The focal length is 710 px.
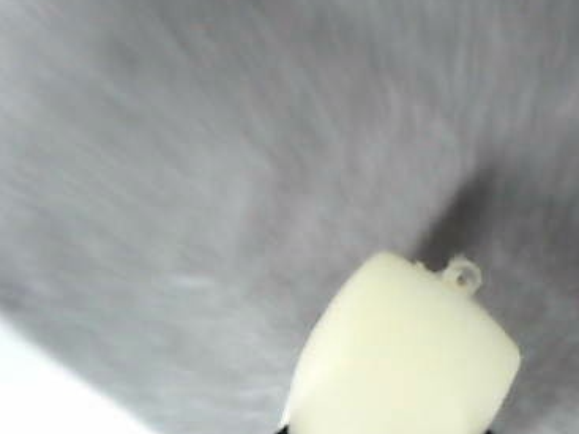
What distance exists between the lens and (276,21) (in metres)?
0.155

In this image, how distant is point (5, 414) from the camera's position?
20.2 centimetres

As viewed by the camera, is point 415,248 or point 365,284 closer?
point 365,284

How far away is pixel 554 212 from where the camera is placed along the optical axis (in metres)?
0.146

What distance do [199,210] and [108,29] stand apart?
44mm

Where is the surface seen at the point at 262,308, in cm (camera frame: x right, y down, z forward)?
(-0.6, 2.2, 17.2)

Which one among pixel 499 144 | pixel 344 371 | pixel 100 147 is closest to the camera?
pixel 344 371

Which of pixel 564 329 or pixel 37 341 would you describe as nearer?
pixel 564 329

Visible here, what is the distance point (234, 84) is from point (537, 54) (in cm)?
6.5

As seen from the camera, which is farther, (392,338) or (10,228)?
(10,228)

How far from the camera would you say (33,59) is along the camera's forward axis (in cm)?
17.5

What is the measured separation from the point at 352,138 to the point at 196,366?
7.1cm

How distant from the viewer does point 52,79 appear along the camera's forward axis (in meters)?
0.175

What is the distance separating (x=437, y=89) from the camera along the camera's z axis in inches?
5.82

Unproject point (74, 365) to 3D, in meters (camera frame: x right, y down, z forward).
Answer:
(-0.055, 0.039, 0.192)

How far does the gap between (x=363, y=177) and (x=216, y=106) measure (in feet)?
0.119

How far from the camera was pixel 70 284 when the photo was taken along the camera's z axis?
0.186 metres

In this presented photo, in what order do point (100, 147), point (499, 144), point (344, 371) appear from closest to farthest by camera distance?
point (344, 371) → point (499, 144) → point (100, 147)

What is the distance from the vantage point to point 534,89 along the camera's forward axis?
0.142 meters

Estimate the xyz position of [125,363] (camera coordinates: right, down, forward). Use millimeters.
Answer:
(-42, 38, 187)

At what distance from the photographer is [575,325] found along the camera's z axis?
15.0 centimetres

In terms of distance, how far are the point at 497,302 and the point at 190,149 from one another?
7.8cm

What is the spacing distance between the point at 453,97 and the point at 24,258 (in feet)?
0.373
